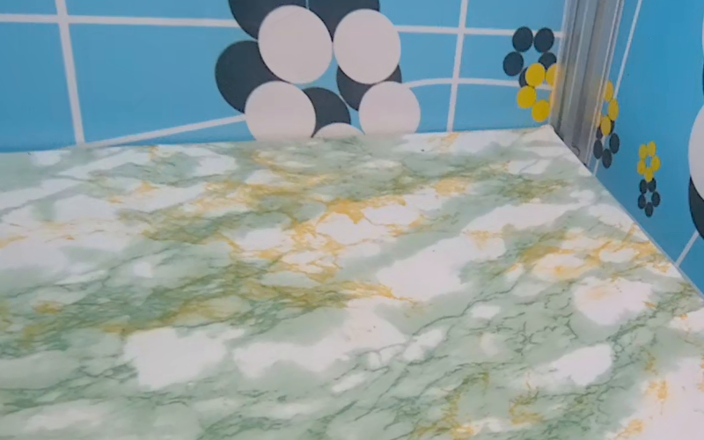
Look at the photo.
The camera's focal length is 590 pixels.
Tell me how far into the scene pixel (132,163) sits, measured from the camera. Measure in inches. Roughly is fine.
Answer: Estimated at 19 inches.
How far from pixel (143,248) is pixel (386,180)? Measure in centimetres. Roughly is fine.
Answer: Best guess: 17 centimetres.
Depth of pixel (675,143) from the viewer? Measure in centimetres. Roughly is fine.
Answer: About 44 centimetres from the camera.
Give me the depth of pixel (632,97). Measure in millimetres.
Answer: 504 millimetres or so.
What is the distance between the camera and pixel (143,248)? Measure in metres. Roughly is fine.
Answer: That's 0.39 metres.
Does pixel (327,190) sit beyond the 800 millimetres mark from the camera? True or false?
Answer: false
